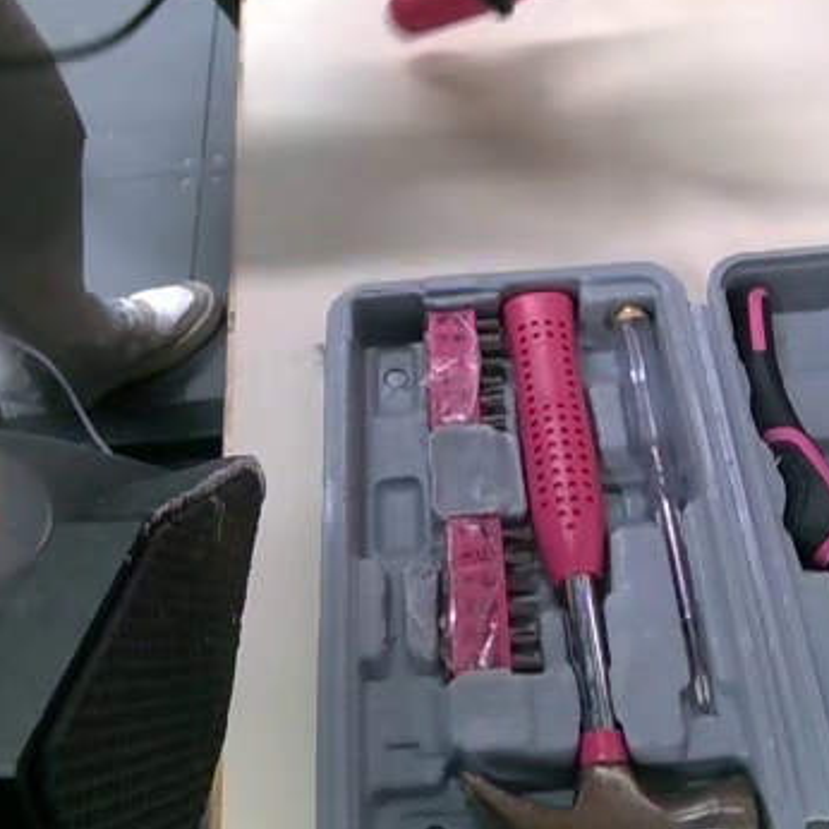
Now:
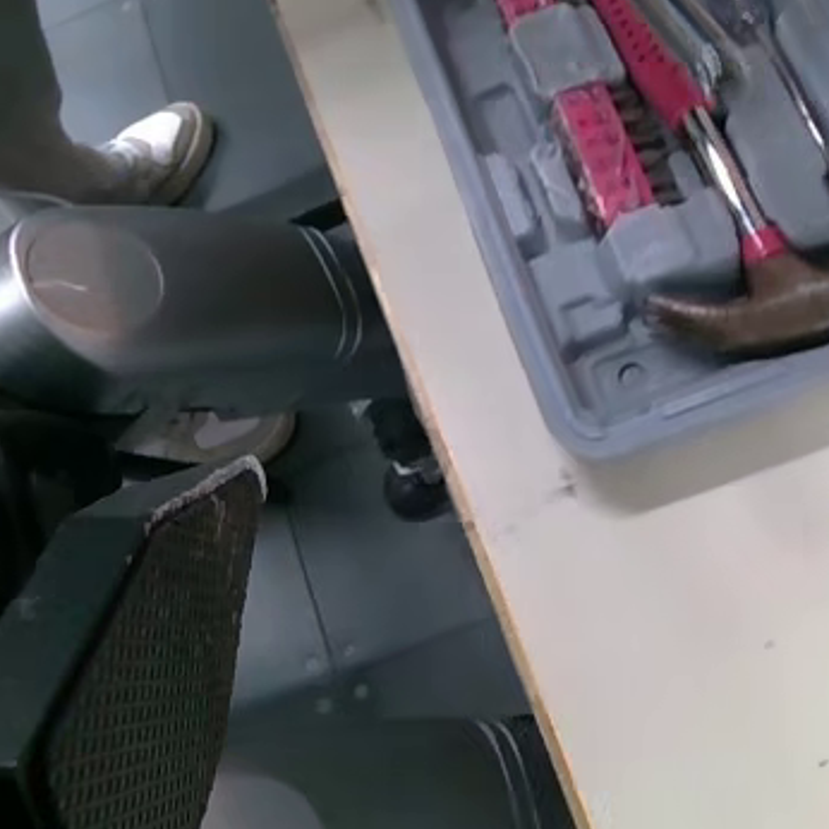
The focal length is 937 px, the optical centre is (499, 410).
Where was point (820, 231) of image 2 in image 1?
[664, 750]
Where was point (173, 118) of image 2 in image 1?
[187, 295]
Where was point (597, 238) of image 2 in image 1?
[443, 681]
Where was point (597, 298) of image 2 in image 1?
[423, 747]
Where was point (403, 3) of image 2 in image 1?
[339, 368]
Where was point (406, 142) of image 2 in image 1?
[298, 506]
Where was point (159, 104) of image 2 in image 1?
[180, 277]
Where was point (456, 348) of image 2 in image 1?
[268, 750]
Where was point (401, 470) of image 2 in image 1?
hidden
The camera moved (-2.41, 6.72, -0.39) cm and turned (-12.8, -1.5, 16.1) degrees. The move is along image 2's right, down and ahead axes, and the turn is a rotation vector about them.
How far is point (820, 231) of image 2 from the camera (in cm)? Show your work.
In image 1: (664, 750)
Lens distortion: small
Corrected for the turn = (664, 750) rotated by (12.8, 1.5, -16.1) degrees = (737, 473)
Parallax in y = 473 - 231 = 242 px
Pixels from centre = 473 - 410 = 63 px
Depth = (focal length · move down - pixels from centre · move ahead) / parallax = (937 · 6.72 - 63 · (-0.39)) / 242 = (6296.64 - (-24.57)) / 242 = 6321.21 / 242 = 26.1 cm
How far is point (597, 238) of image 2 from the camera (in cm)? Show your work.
In image 1: (443, 681)
Lens distortion: small
Corrected for the turn = (443, 681) rotated by (12.8, 1.5, -16.1) degrees = (515, 468)
Parallax in y = 468 - 238 = 230 px
Pixels from centre = 468 - 410 = 58 px
Depth = (focal length · move down - pixels from centre · move ahead) / parallax = (937 · 6.72 - 58 · (-0.39)) / 230 = (6296.64 - (-22.62)) / 230 = 6319.26 / 230 = 27.5 cm
